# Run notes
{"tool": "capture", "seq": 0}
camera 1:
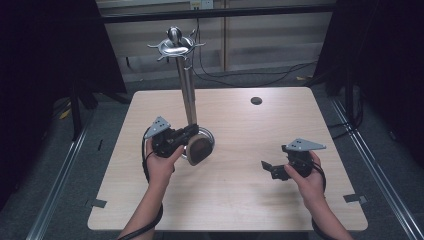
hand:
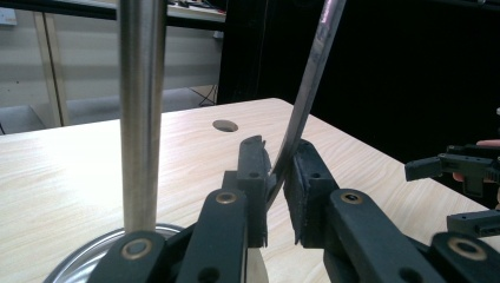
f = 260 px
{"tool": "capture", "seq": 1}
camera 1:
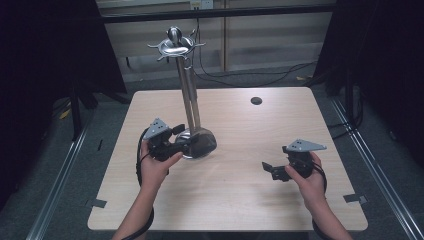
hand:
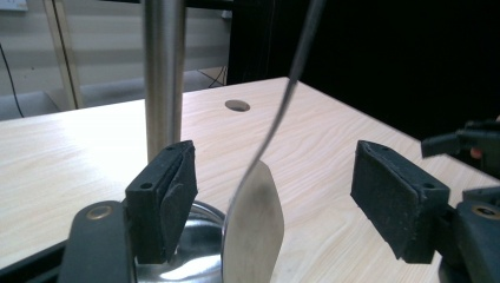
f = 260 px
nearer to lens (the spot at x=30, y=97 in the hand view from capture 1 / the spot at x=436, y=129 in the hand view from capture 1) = The spot at x=436, y=129 in the hand view from capture 1.
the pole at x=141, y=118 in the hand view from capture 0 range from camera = 114 mm.
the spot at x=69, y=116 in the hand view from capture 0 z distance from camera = 1256 mm.
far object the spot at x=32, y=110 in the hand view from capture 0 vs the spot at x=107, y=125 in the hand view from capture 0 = The spot at x=32, y=110 in the hand view from capture 0.
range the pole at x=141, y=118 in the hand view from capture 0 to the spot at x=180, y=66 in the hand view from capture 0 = 1538 mm.
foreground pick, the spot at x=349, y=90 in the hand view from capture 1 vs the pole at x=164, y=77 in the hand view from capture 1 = The pole at x=164, y=77 in the hand view from capture 1.
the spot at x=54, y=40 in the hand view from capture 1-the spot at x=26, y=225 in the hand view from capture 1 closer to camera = The spot at x=26, y=225 in the hand view from capture 1.
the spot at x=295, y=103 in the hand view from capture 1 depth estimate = 546 mm.
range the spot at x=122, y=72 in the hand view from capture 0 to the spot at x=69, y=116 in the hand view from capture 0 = 1429 mm.
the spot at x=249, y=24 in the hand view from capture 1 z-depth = 1268 mm.
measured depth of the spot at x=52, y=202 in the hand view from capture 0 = 259 mm.
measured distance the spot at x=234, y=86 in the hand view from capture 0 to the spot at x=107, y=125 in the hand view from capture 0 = 1071 mm.
